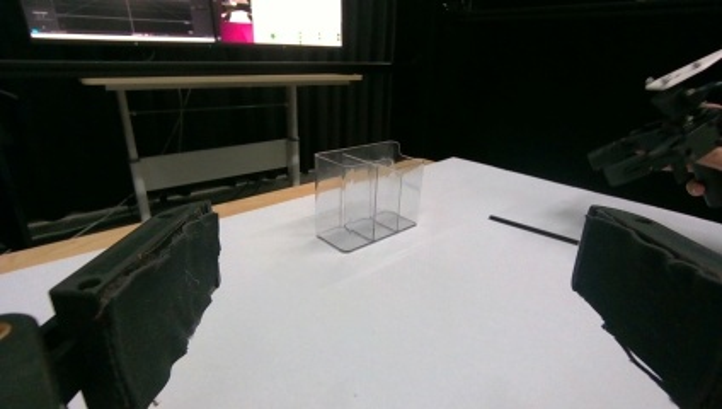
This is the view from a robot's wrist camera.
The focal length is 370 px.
Could you tell me whether the organizer would fit into a gap 20 cm wide?
Answer: yes
